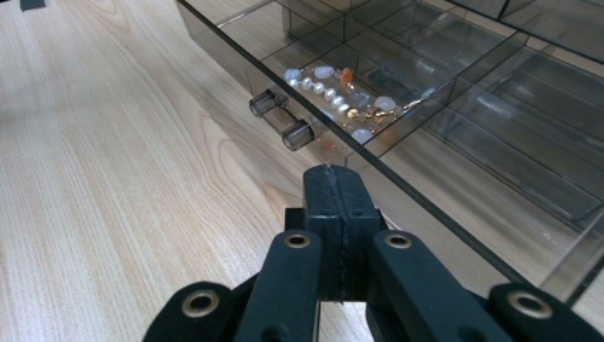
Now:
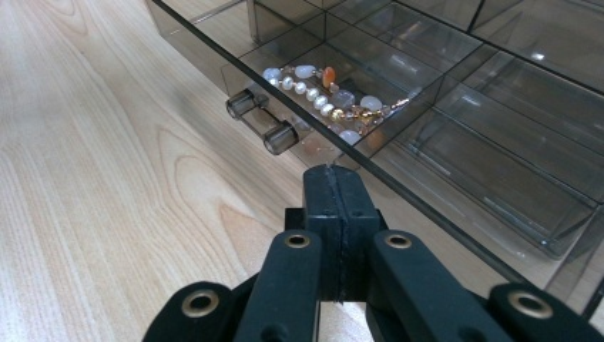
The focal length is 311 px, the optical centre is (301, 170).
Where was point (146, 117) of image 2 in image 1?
[188, 105]
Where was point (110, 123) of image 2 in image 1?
[156, 110]
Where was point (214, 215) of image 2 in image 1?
[258, 192]
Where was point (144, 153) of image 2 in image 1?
[189, 137]
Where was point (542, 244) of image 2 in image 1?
[570, 222]
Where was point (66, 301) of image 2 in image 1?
[128, 264]
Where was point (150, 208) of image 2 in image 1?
[198, 185]
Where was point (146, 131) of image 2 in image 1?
[189, 118]
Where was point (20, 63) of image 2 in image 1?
[71, 57]
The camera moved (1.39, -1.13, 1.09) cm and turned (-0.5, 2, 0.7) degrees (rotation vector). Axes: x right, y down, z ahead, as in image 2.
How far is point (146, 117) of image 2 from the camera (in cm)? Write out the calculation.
Match in image 1: (188, 105)
Lens distortion: small
Without the rotation = (188, 105) rotated by (0.5, -2, -0.7) degrees = (175, 103)
Parallax in x = 175 − 146 = 29 px
Pixels from centre = 175 − 301 = -126 px
Depth = (focal length × move right − pixels from centre × move ahead) / parallax = (311 × 1.39 − (-126) × 1.09) / 29 = (432.29 − (-137.34)) / 29 = 569.63 / 29 = 19.6 cm
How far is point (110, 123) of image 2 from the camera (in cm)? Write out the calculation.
Match in image 1: (156, 110)
Lens distortion: small
Without the rotation = (156, 110) rotated by (0.5, -2, -0.7) degrees = (142, 108)
Parallax in x = 142 − 110 = 32 px
Pixels from centre = 142 − 301 = -159 px
Depth = (focal length × move right − pixels from centre × move ahead) / parallax = (311 × 1.39 − (-159) × 1.09) / 32 = (432.29 − (-173.31)) / 32 = 605.6 / 32 = 18.9 cm
